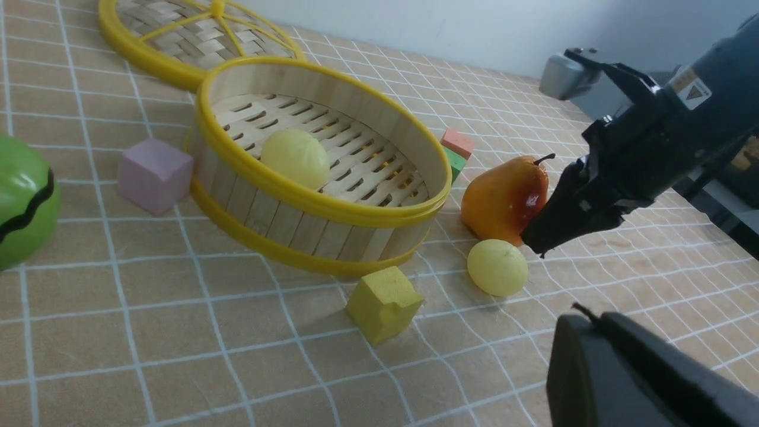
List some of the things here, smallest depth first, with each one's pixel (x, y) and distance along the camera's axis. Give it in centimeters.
1. green round object: [30, 200]; 27.0 cm
2. purple block: [155, 175]; 35.6 cm
3. yellow cube: [383, 303]; 35.8 cm
4. round yellow-rimmed basket: [390, 178]; 50.5 cm
5. round yellow-rimmed basket: [177, 42]; 53.1 cm
6. green block: [458, 162]; 58.2 cm
7. red block: [460, 144]; 60.5 cm

